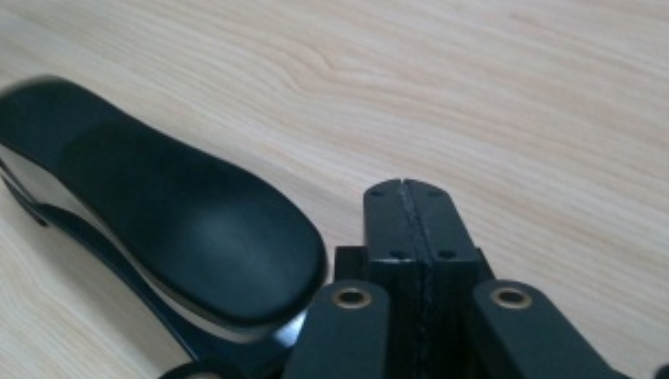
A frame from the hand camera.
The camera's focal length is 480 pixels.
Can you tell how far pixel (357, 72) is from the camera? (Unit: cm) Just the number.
29.9

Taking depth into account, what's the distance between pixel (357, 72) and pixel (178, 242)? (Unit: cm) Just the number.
21.4

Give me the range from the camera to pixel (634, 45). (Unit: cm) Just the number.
28.3

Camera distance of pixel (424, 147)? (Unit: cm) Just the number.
25.2

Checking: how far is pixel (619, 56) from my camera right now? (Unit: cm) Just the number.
27.8

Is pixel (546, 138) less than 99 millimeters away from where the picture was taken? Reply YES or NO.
NO

